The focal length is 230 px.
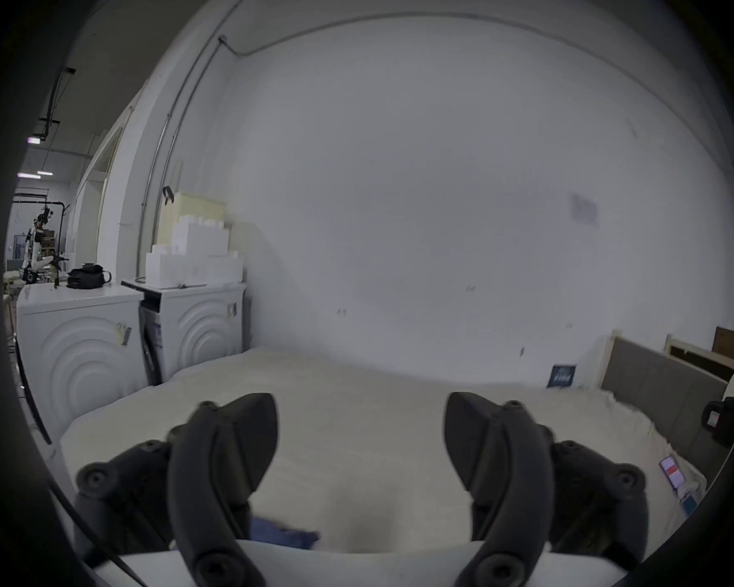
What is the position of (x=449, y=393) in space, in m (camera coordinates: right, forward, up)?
(0.367, 0.947, -0.444)

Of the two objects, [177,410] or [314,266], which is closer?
[177,410]

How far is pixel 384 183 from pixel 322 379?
3.323ft

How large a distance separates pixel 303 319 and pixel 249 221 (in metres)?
0.747

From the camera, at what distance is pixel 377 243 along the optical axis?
1.176 metres

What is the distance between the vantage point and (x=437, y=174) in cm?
107.2

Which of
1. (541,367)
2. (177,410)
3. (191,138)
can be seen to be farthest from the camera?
(191,138)

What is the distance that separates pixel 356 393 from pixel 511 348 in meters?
0.803

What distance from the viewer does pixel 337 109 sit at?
3.852 feet

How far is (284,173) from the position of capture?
50.70 inches

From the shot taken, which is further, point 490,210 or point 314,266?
point 314,266

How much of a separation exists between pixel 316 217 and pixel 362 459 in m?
1.162

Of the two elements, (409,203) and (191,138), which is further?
(191,138)

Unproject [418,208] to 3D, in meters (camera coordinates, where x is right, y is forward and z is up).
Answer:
(0.259, 1.112, 0.428)

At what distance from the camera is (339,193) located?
3.959 feet

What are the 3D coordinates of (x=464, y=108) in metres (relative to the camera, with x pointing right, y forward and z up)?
(0.568, 0.986, 1.056)

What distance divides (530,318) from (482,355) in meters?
0.313

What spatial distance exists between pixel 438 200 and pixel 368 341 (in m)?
0.811

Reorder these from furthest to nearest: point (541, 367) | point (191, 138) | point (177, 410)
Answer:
1. point (191, 138)
2. point (541, 367)
3. point (177, 410)

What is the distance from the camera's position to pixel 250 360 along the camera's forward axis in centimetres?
101.9

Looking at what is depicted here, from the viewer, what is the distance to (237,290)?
120.8 centimetres

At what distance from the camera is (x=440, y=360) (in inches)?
44.43

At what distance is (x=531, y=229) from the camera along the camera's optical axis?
973mm
